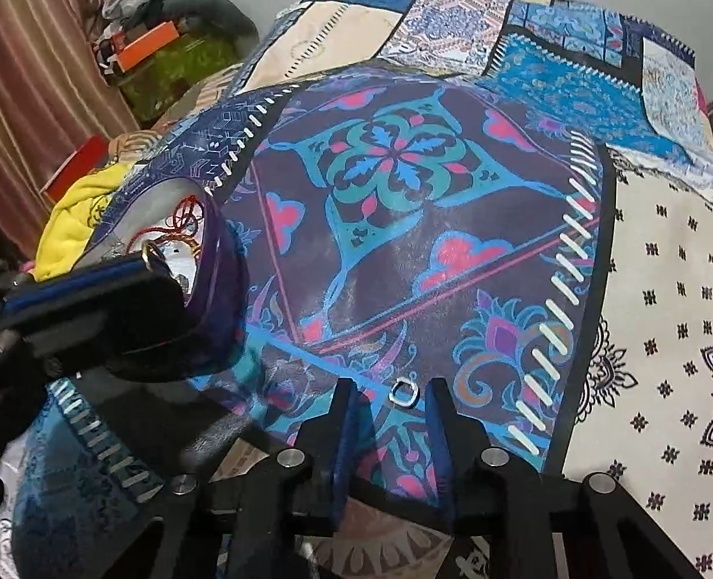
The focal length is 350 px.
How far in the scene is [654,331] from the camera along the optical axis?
0.340ft

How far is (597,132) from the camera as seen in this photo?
0.27 meters

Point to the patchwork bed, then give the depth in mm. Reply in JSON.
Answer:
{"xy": [685, 280], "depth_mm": 105}

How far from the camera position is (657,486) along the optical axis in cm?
7.2

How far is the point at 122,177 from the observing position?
444mm

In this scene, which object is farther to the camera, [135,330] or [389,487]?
[389,487]

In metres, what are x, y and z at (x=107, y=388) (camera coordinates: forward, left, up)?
(0.137, 0.122, -0.046)

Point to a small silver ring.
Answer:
(403, 392)

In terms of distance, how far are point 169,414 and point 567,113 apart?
0.43 m

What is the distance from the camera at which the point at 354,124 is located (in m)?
0.18

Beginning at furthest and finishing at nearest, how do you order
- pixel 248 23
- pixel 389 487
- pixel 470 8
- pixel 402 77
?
pixel 248 23 > pixel 470 8 > pixel 402 77 > pixel 389 487

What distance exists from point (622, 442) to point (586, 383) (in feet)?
0.09

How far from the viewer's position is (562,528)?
5.5cm

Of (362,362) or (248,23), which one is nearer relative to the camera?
(362,362)

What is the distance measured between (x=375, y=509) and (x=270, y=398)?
58 millimetres

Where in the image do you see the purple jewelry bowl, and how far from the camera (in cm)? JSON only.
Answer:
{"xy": [220, 263], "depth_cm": 13.9}

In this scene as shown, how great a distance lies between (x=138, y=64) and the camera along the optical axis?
3.571ft

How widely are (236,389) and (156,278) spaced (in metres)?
0.07

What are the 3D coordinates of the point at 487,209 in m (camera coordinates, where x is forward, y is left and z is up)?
(0.140, -0.055, 0.034)

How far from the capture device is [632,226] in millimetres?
119
